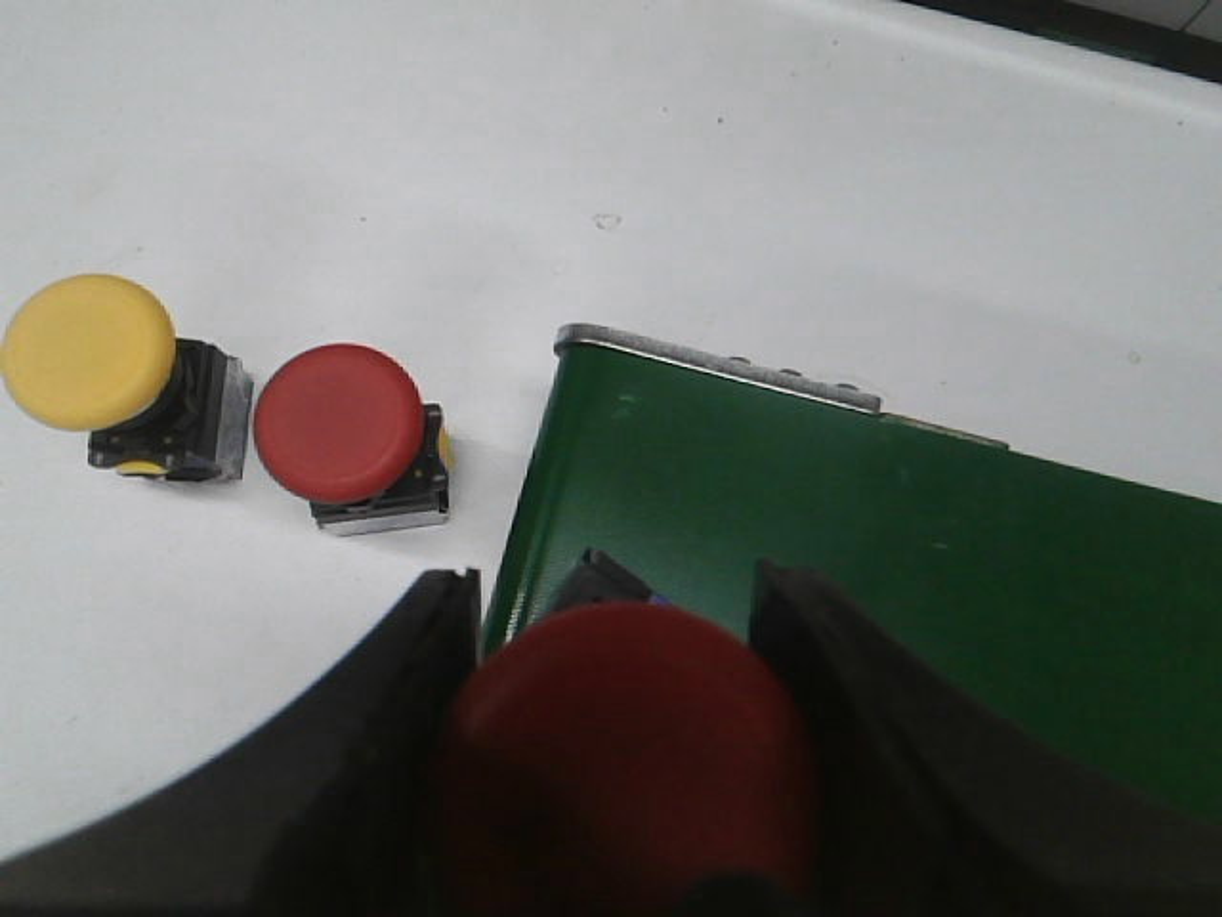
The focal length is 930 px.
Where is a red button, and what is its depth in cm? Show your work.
Pixel: (631, 755)
Edge pixels: (447, 759), (802, 759)
Size in the image = 802 − 447 = 355 px
Actual size ≈ 3.6 cm
Distance = focal length × actual size / size in the image = 930 × 3.6 / 355 = 9.4 cm
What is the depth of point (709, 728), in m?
0.093
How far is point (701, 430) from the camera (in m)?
0.227
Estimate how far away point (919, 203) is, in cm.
32.6
